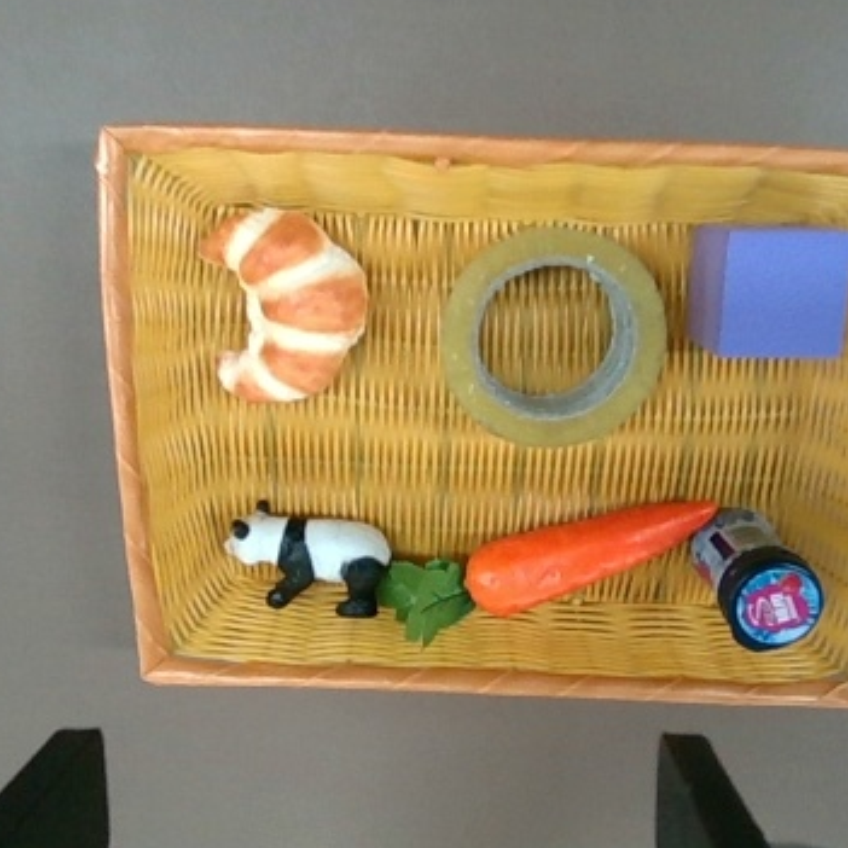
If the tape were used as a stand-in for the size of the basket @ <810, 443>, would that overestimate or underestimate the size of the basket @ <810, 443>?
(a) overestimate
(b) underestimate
(b)
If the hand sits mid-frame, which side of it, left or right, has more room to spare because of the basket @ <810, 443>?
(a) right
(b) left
(b)
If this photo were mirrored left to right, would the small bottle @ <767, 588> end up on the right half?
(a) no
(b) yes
(a)
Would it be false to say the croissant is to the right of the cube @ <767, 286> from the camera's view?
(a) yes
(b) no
(a)
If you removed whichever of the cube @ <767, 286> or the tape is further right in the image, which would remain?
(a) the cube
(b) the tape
(b)
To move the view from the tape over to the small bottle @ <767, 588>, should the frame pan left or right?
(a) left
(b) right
(b)
